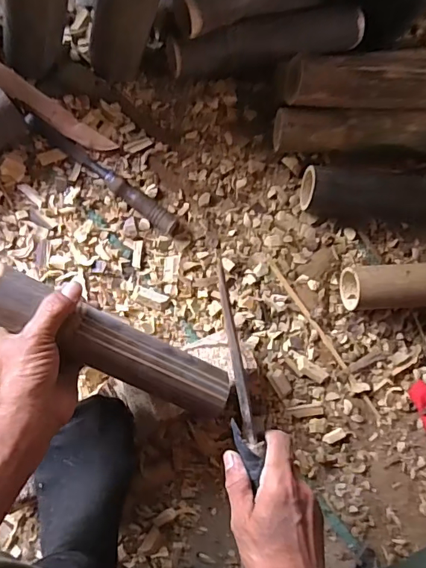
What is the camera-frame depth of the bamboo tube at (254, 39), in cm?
62.2
